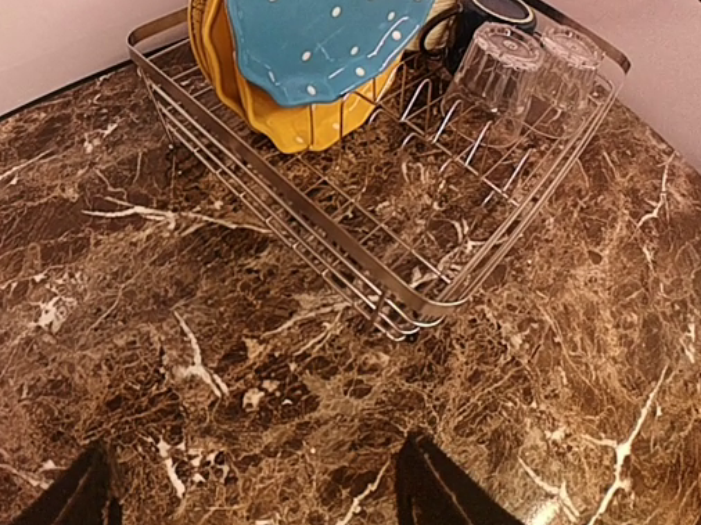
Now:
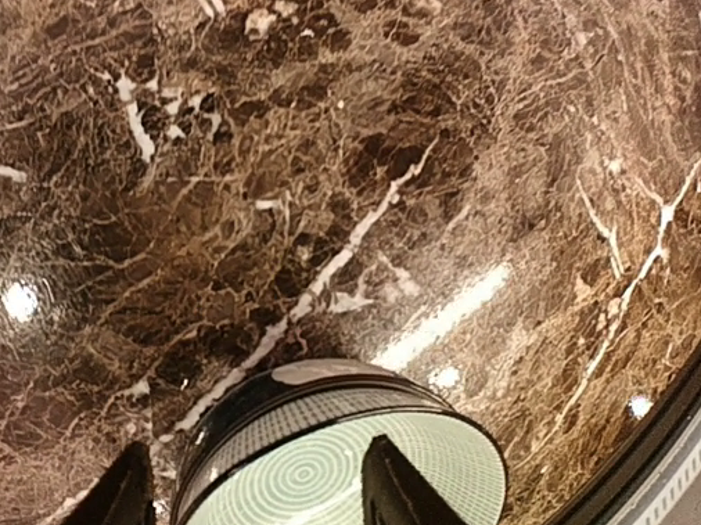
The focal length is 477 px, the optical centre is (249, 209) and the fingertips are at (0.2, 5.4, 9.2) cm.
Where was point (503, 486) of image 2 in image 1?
out of view
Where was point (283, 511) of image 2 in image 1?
out of view
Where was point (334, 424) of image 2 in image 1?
out of view
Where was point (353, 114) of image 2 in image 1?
[322, 456]
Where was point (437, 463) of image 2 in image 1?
out of view
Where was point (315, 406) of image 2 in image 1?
out of view
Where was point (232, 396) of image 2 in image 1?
out of view
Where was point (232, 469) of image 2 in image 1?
out of view
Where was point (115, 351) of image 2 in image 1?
out of view
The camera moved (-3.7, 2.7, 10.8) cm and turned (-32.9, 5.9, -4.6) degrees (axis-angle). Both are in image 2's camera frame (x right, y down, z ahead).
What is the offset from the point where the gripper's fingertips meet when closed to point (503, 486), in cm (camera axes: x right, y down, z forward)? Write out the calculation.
In image 1: out of view, so can't triangulate
Estimated depth ≈ 12.2 cm
Right of the camera ≈ 8.3 cm
Down from the camera ≈ 9.1 cm
Offset = (right, down, depth) − fingertips = (8.3, 9.1, 12.2) − (0.2, 5.4, 9.2) = (8.1, 3.7, 3.0) cm
If I closed now, would that point be between the fingertips? no
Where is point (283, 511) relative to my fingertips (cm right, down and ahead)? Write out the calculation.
In image 1: out of view, so can't triangulate
Estimated depth ≈ 13.1 cm
Right of the camera ≈ 1.1 cm
Down from the camera ≈ 9.7 cm
Offset = (right, down, depth) − fingertips = (1.1, 9.7, 13.1) − (0.2, 5.4, 9.2) = (0.9, 4.3, 3.9) cm
If I closed now, would that point be between the fingertips? no
